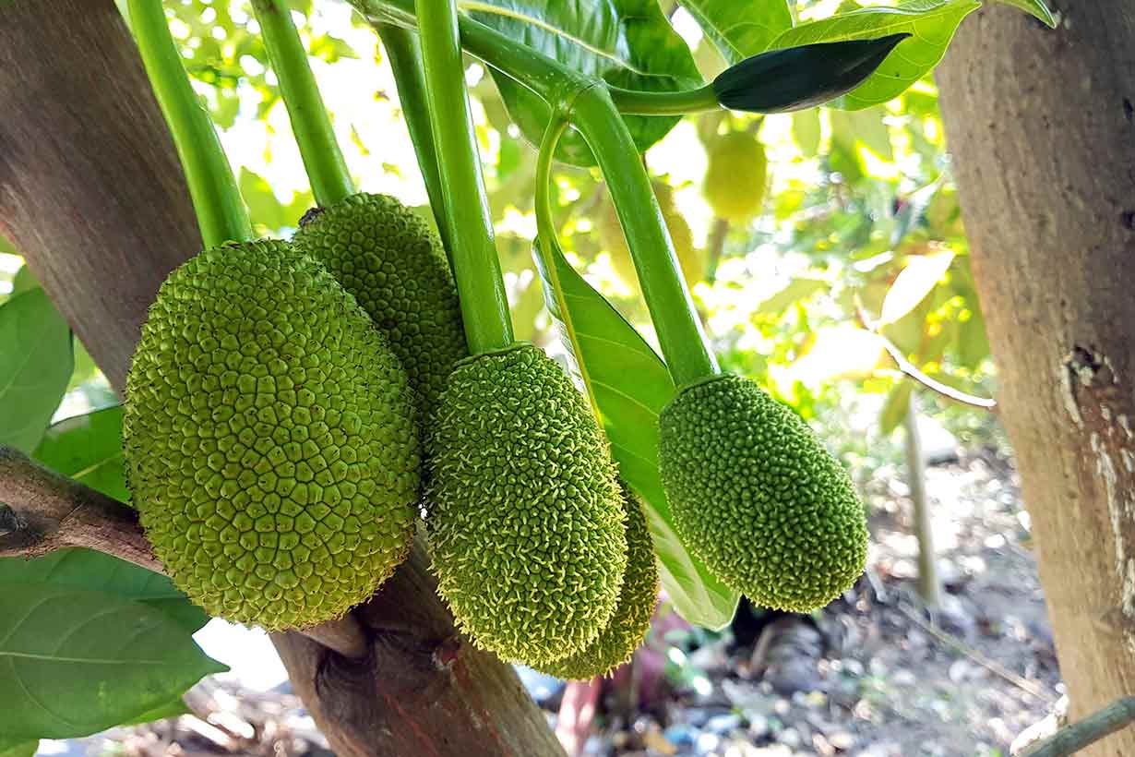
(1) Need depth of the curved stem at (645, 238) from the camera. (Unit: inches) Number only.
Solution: 19.7
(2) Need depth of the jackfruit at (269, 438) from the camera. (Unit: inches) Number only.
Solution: 18.0
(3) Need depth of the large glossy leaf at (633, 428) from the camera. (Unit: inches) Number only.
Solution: 23.1
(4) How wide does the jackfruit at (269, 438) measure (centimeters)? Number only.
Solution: 9.8
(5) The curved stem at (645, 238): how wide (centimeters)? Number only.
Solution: 1.6
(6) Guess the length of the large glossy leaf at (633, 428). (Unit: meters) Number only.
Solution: 0.176
